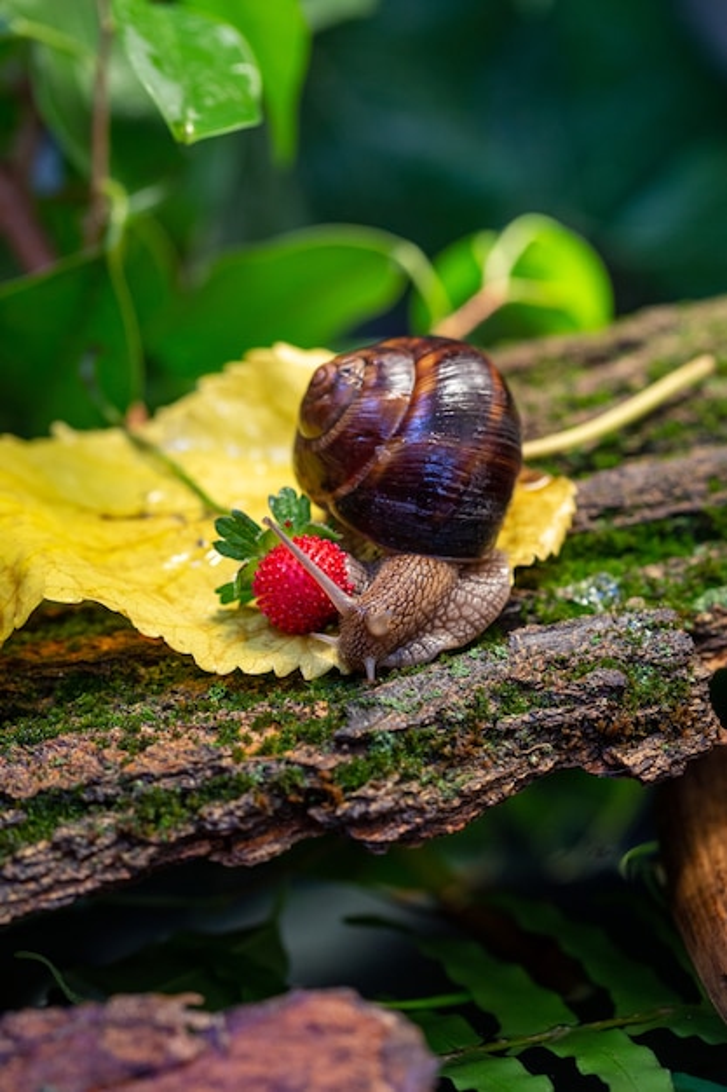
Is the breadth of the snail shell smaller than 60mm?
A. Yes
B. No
A

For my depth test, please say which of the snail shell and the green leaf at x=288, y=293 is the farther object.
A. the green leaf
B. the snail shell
A

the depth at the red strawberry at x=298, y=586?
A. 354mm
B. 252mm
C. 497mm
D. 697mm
B

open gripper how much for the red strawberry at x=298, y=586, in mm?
14mm

